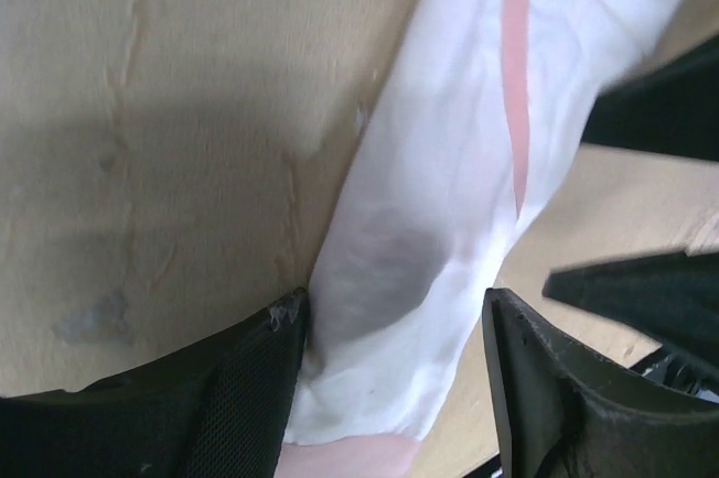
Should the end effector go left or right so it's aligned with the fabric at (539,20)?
right
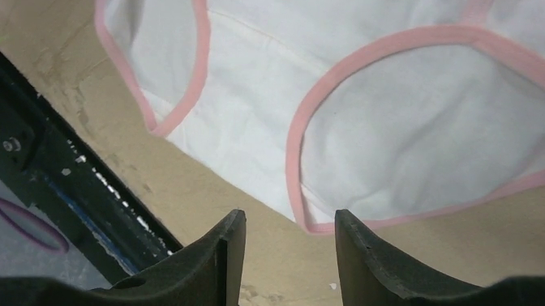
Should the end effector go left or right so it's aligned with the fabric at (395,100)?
right
